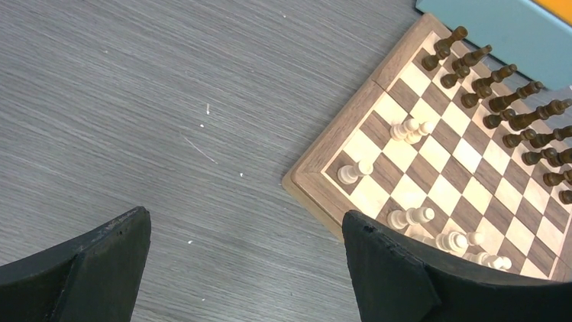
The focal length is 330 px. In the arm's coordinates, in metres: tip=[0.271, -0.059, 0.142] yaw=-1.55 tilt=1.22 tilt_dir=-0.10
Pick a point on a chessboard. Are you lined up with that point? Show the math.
Chessboard: at (454, 174)
Going straight down, the gripper lands at: (198, 249)
Offset right in the image ≈ 0.248 m
Offset up in the image ≈ 0.079 m
Image right, in the arm's axes = (cos(yaw), sin(yaw)) = (cos(-1.55), sin(-1.55)) = (0.021, -1.000)
Image up, in the arm's axes = (-sin(yaw), cos(yaw)) = (1.000, 0.021)
Move = offset right · image right + offset up · image up = 0.248 · (0.021, -1.000) + 0.079 · (1.000, 0.021) = (0.084, -0.246) m
Goal = tip + move = (0.271, -0.059) + (0.084, -0.246) = (0.355, -0.305) m
Distance to move = √(0.084² + (-0.246)²) = 0.260 m
Lined up (within 0.02 m)? 0.260 ≥ 0.02, so no
